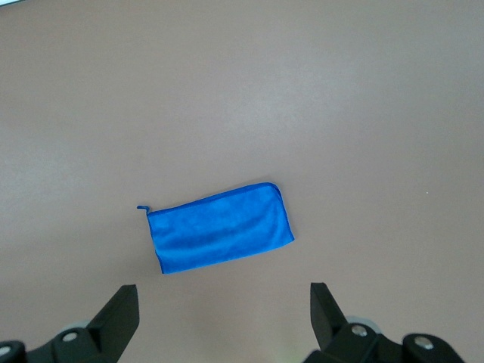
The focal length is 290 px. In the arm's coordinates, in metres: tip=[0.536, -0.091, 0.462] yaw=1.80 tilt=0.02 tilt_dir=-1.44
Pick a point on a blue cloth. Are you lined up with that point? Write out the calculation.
Blue cloth: pixel (240, 222)
Going straight down, the gripper lands at: (240, 187)
Error right in the picture ≈ -0.001 m
Error up in the picture ≈ -0.074 m
Picture right, in the arm's axes = (cos(yaw), sin(yaw)) = (cos(1.80), sin(1.80)) = (-0.227, 0.974)
Picture up, in the arm's axes = (-sin(yaw), cos(yaw)) = (-0.974, -0.227)
Move = error right * picture right + error up * picture up = -0.001 * (-0.227, 0.974) + (-0.074) * (-0.974, -0.227) = (0.072, 0.016) m
New position = tip + move = (0.536, -0.091) + (0.072, 0.016) = (0.608, -0.075) m
Distance to move = sqrt(0.072^2 + 0.016^2) = 0.074 m
Lined up (within 0.02 m)? 0.074 >= 0.02, so no
